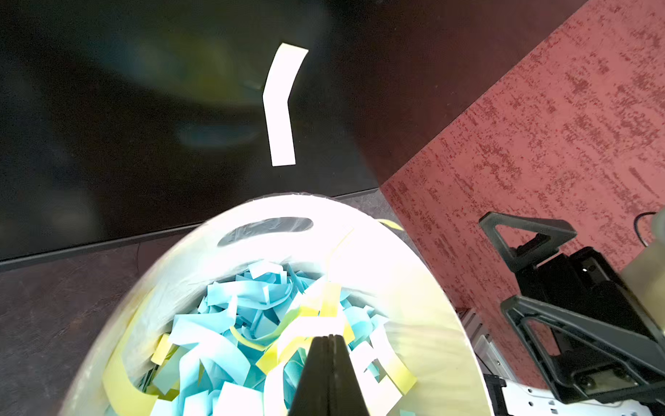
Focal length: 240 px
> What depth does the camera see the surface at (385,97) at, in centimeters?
22.8 cm
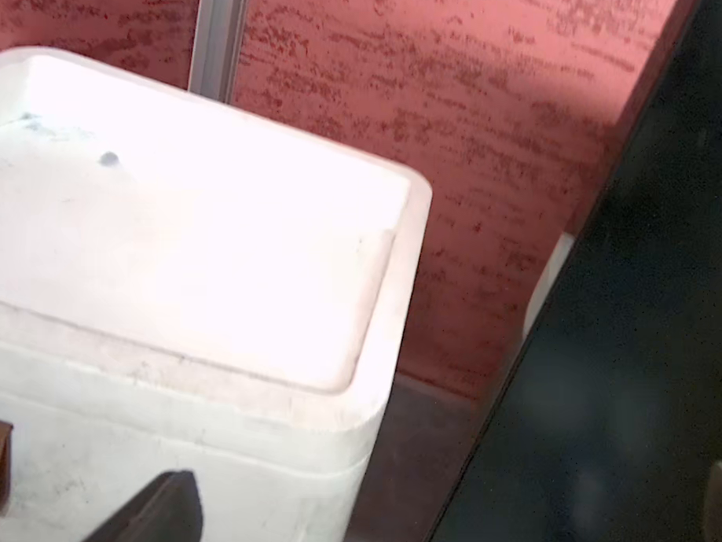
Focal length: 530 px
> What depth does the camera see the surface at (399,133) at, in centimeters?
52.7 cm
